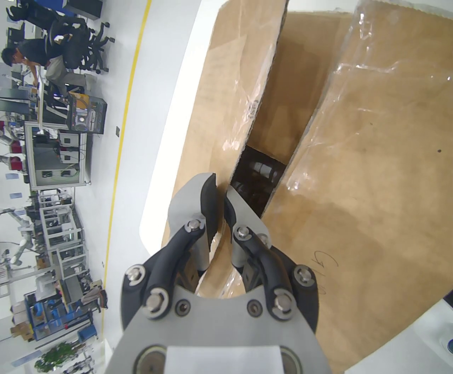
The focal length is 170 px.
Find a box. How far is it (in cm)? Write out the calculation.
Position in the image: (87, 111)
Edge pixels: (83, 132), (88, 95)
Size in pixels = sqrt((88 - 83)^2 + (132 - 95)^2) = 37 px
True size: about 49.2 cm
Depth = focal length * true size / size in pixels = 170 * 49.2 / 37 = 226.1 cm
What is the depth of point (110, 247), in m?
2.681
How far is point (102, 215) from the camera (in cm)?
275.7
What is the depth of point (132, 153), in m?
1.900
